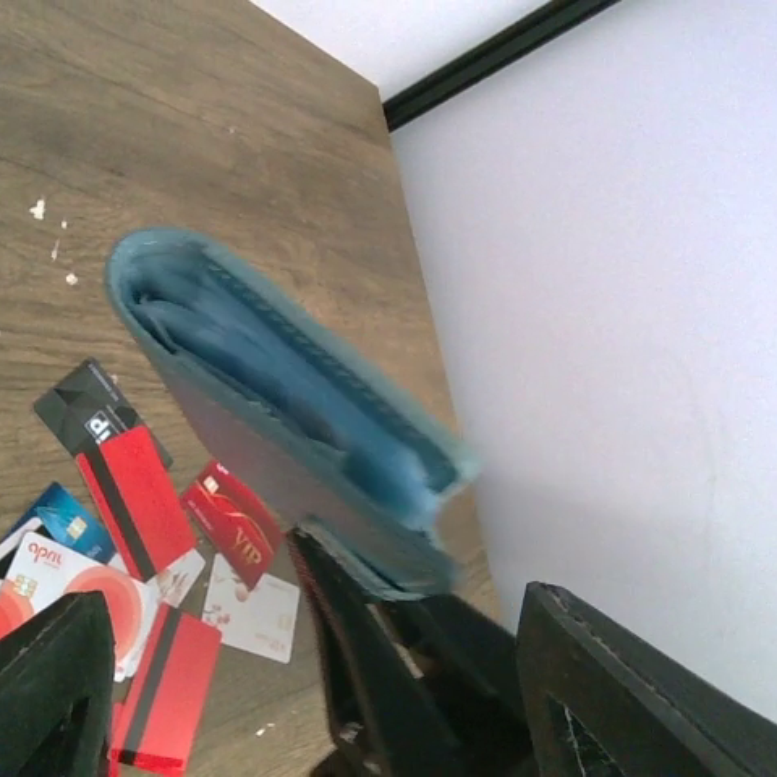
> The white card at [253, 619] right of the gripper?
no
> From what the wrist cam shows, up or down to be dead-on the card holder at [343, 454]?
That's a move up.
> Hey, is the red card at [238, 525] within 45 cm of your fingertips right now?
yes
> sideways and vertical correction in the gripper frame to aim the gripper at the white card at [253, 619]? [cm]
The sideways and vertical offset from the gripper's axis to the white card at [253, 619] is 4.1 cm left and 25.0 cm down.
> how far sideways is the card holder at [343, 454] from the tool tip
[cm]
Roughly 0.5 cm right for the card holder at [343, 454].
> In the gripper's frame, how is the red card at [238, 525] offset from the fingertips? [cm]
The fingertips will meet the red card at [238, 525] after a gripper-frame move of 5.2 cm left, 19.9 cm down and 29.3 cm forward.
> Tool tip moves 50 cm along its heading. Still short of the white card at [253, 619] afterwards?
no
